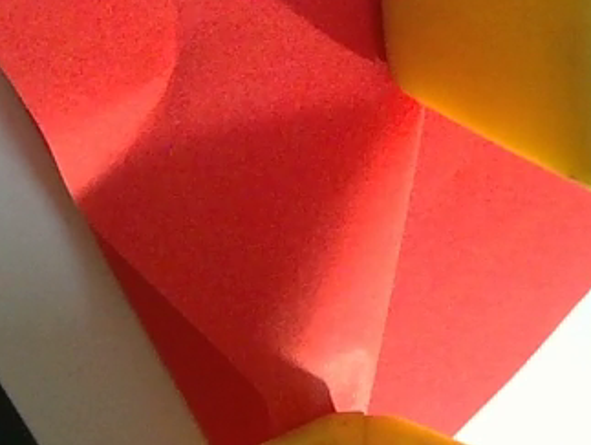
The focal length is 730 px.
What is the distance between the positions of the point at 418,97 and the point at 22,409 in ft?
0.20

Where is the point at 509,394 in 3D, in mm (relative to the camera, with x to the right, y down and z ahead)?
(37, 30, 125)

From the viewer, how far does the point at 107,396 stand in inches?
3.30

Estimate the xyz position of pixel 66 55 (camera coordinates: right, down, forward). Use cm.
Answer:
(-2.4, -1.8, 7.7)

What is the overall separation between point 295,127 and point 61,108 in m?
0.03

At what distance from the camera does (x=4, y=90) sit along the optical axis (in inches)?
2.91

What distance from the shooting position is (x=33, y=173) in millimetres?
76

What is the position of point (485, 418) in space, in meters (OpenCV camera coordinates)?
(0.032, 0.033, 0.123)

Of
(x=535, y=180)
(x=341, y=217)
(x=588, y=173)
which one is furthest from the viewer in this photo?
(x=535, y=180)

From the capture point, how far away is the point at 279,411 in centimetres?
9.7

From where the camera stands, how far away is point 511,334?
0.407 feet

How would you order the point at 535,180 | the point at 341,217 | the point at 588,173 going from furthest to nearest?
the point at 535,180 → the point at 341,217 → the point at 588,173

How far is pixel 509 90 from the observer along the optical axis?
0.08 m

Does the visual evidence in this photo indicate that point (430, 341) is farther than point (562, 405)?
No

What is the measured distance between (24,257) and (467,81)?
54 millimetres

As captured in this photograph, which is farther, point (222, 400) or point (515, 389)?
point (515, 389)

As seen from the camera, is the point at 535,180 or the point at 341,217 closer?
the point at 341,217

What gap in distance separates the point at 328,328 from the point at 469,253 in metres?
0.03

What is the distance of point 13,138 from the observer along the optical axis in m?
0.07

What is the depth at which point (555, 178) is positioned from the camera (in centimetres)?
12.6

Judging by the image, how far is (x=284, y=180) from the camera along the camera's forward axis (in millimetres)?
94

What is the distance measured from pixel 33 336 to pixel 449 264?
63mm
